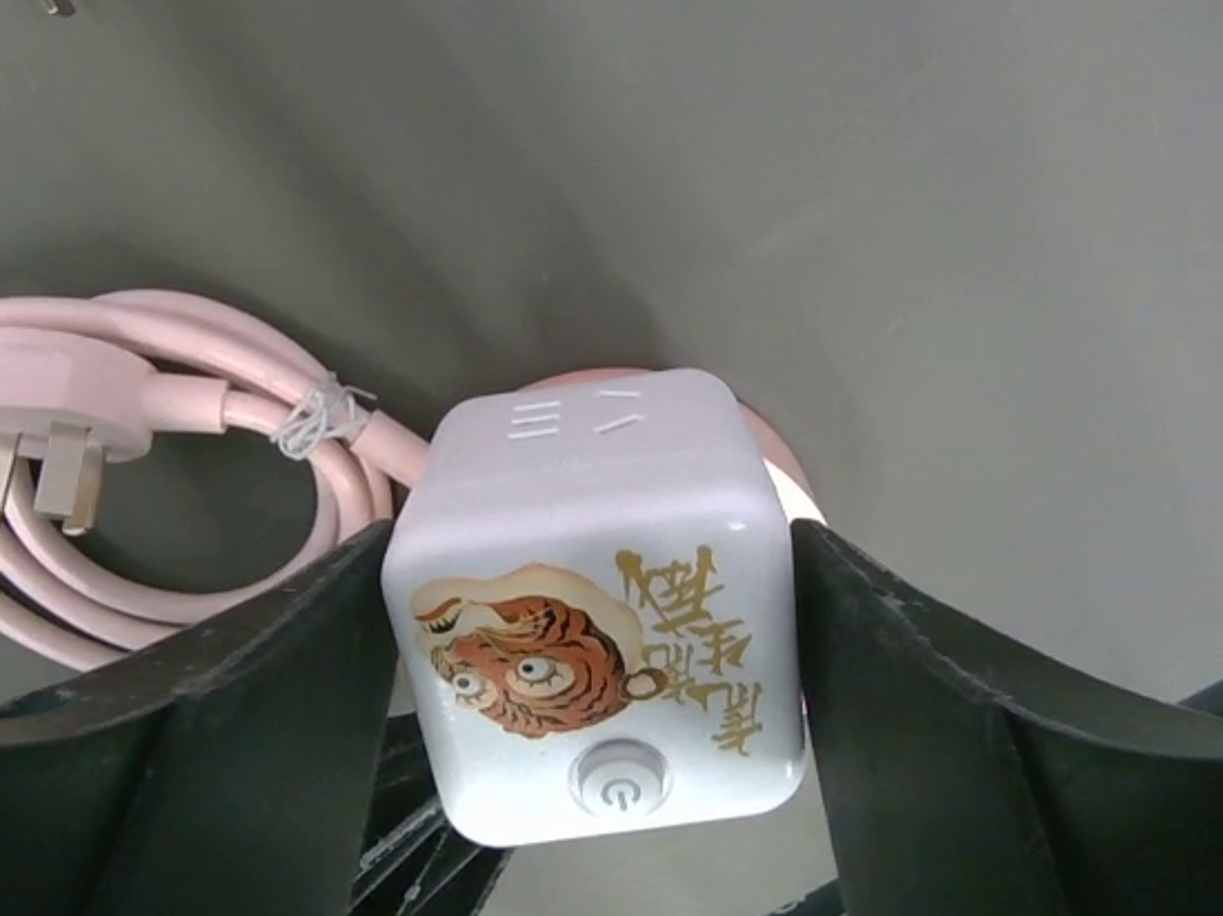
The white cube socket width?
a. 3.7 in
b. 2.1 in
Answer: b
